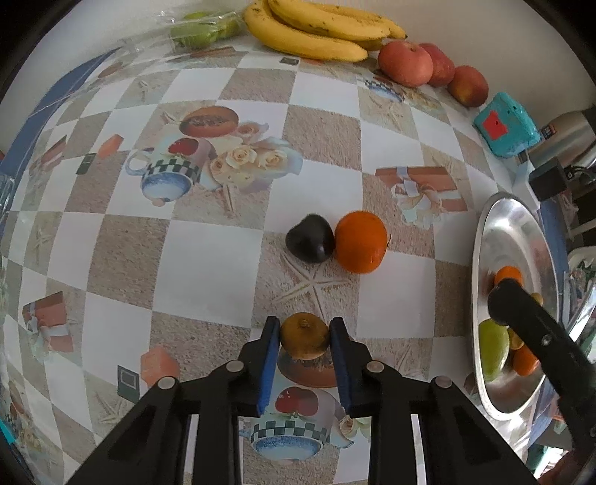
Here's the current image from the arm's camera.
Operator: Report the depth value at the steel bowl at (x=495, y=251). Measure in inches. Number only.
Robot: 6.9
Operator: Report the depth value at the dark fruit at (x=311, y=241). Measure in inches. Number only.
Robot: 4.9
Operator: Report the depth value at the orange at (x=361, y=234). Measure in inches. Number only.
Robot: 4.7
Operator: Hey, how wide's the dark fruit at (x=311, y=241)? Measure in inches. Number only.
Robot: 1.0
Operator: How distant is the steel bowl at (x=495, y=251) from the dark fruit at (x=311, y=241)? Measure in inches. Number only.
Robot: 8.0
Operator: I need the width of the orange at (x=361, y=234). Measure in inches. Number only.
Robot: 1.1
